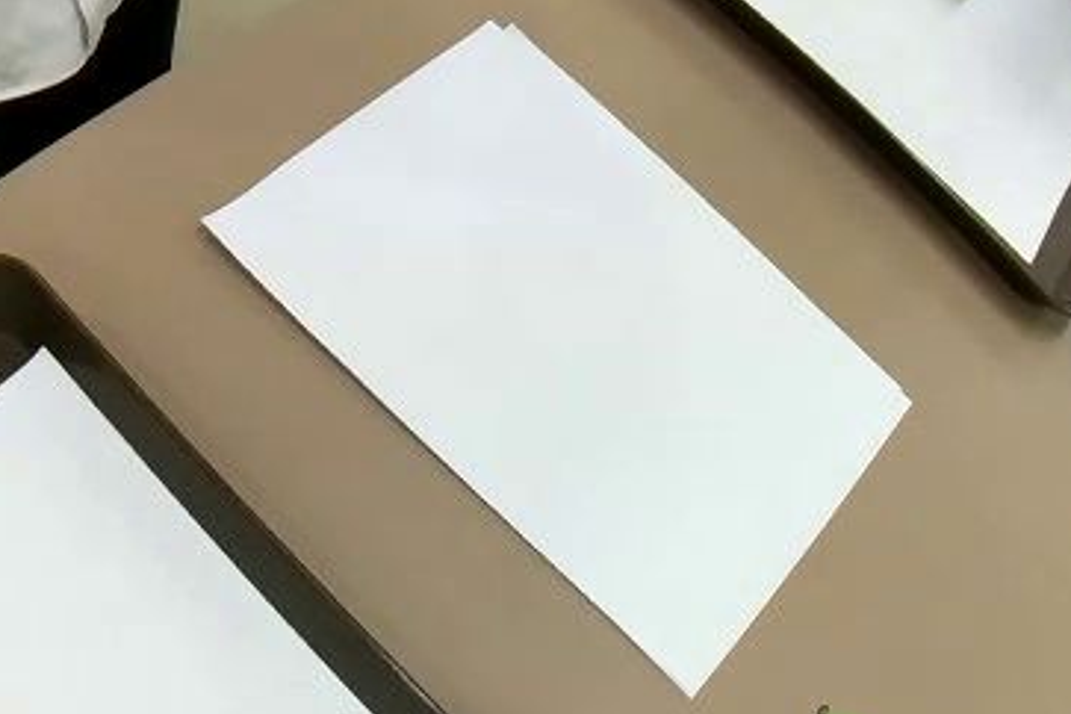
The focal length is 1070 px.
What would the paper at (497, 258) measure tip to tip?
=> 11.8 inches.
depth from camera for the sheet at (1001, 75)
=> 26.0 inches.
